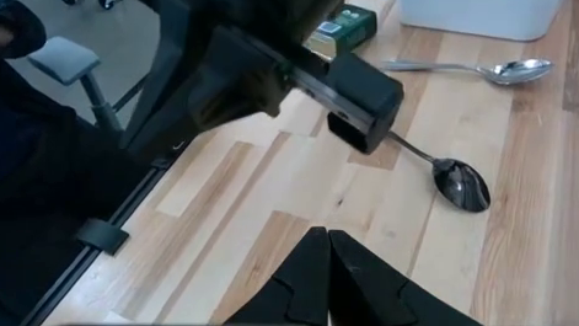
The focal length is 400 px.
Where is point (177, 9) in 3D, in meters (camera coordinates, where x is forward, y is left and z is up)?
(0.186, 0.051, 0.070)

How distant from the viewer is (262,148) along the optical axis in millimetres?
433

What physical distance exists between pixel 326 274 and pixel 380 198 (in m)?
0.289

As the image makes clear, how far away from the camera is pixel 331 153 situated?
0.407 m

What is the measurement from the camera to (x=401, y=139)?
1.276ft

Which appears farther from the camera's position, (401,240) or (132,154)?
(401,240)

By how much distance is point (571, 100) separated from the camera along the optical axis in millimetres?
389

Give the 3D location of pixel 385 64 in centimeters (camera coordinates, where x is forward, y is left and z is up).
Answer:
(48.8, -11.6, 11.9)

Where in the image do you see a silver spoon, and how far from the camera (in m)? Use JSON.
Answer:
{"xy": [487, 71], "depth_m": 0.431}

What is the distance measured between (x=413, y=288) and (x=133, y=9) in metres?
3.601

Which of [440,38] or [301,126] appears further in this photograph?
[440,38]

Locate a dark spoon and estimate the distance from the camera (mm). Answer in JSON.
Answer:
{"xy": [457, 182], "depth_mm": 334}

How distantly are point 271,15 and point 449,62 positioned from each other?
1.143ft

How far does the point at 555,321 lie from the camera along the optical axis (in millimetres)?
255

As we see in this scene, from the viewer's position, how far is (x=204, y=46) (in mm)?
195

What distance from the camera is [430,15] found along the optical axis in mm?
509

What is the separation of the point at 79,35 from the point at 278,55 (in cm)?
338.4

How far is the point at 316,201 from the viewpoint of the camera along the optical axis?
36.8cm

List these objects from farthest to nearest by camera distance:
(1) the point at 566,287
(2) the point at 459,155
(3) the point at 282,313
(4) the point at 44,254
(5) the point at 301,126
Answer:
(4) the point at 44,254, (5) the point at 301,126, (2) the point at 459,155, (1) the point at 566,287, (3) the point at 282,313
